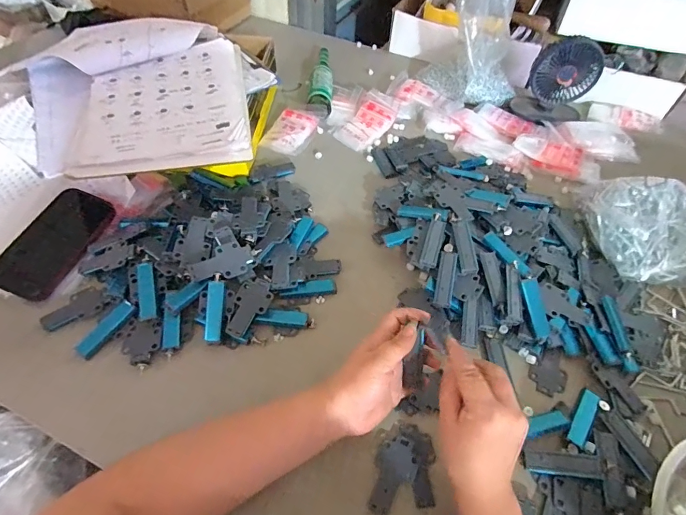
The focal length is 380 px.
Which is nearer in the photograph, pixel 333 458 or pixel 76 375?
pixel 333 458

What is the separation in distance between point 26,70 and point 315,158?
47.5 centimetres

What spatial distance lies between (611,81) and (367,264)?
0.702 metres

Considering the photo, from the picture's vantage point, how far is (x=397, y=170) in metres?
0.669

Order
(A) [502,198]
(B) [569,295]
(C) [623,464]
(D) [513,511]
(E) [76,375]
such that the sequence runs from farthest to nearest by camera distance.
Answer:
(A) [502,198]
(B) [569,295]
(E) [76,375]
(C) [623,464]
(D) [513,511]

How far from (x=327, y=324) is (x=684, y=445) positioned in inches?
15.05

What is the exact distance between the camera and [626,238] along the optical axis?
0.543 m

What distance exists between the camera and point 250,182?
0.647 metres

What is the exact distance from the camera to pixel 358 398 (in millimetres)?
354

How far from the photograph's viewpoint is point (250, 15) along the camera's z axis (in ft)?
3.360

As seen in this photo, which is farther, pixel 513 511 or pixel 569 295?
pixel 569 295

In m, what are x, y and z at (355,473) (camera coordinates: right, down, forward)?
(0.013, 0.222, 0.396)

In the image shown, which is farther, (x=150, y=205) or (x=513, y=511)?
(x=150, y=205)

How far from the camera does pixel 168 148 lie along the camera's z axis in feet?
1.685

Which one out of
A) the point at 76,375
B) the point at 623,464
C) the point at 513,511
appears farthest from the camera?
the point at 76,375

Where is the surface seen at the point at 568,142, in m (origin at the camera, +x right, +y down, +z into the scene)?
(0.426, -0.217, 0.720)

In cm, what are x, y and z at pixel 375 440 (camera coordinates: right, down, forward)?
(3.5, 19.8, 41.6)

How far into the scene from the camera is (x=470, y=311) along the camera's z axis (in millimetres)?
489

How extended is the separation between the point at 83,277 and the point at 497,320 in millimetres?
546

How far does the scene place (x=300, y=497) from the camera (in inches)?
14.95

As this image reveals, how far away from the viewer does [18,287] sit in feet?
1.663

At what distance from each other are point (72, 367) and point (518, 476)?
51.0 cm

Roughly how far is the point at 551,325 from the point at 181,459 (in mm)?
439
